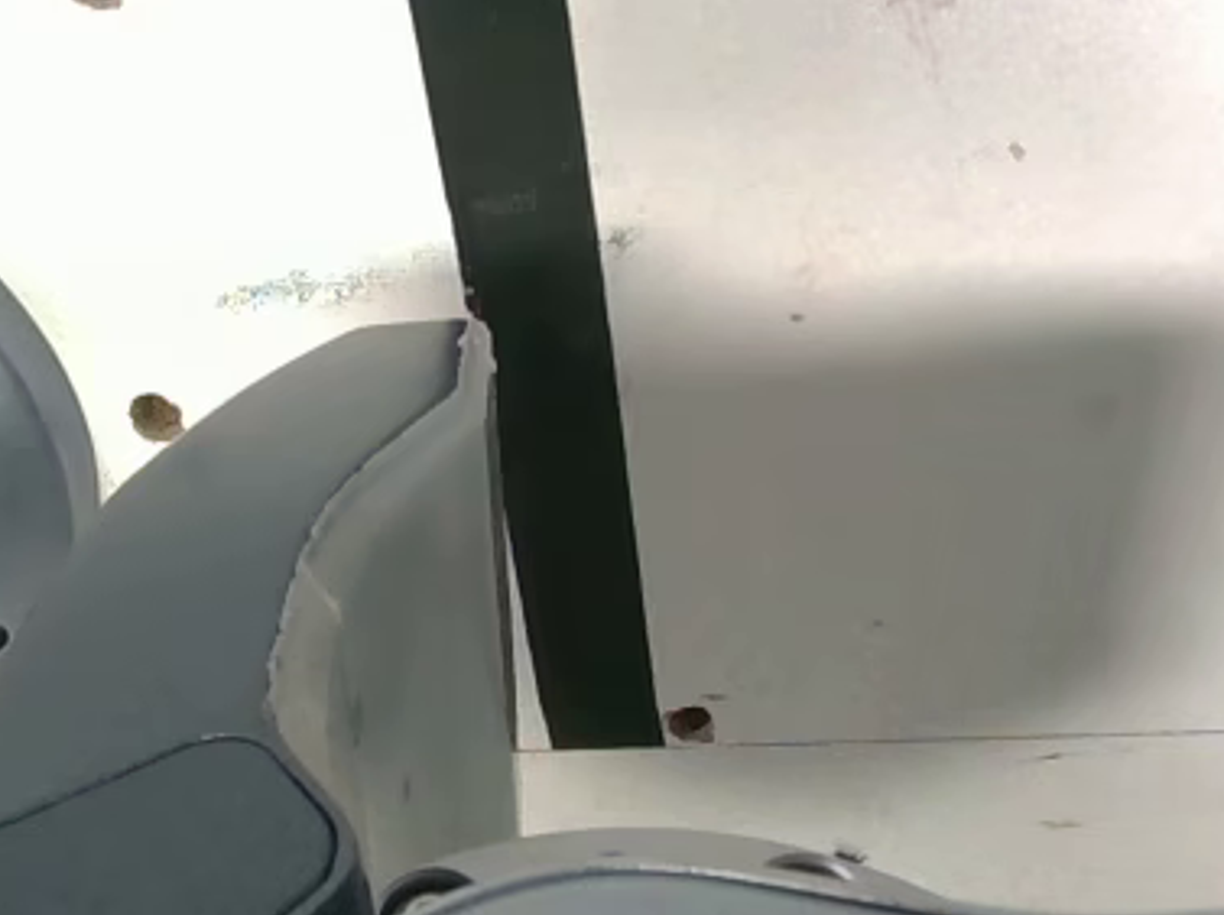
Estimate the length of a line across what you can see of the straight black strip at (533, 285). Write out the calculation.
True size ≈ 1.9 cm
Edge pixels: (467, 294), (599, 277)
Size in the image = √((599 - 467)² + (294 - 277)²) = 133 px
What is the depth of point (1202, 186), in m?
0.162
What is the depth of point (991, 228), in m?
0.168
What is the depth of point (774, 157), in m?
0.167
